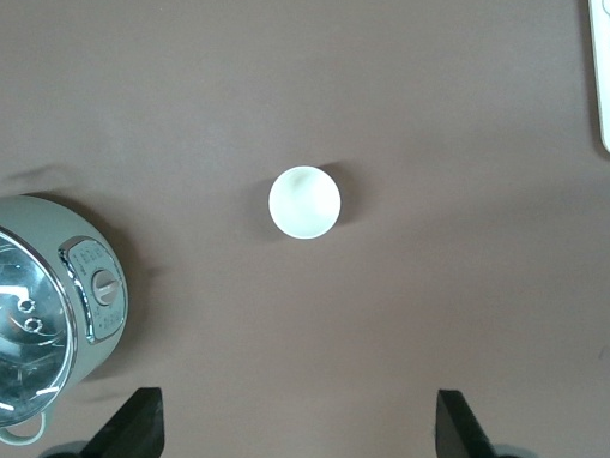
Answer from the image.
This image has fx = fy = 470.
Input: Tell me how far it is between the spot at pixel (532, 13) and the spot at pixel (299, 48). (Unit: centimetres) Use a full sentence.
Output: The spot at pixel (299, 48) lies at a distance from the spot at pixel (532, 13) of about 26.8 centimetres.
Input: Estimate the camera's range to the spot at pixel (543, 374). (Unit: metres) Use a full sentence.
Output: Seen from the camera, the spot at pixel (543, 374) lies at a depth of 0.592 metres.
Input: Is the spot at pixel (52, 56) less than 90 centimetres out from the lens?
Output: Yes.
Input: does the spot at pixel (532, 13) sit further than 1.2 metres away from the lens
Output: No.
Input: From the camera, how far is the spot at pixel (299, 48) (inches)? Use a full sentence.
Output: Along the camera's viewing axis, the spot at pixel (299, 48) is 21.5 inches out.
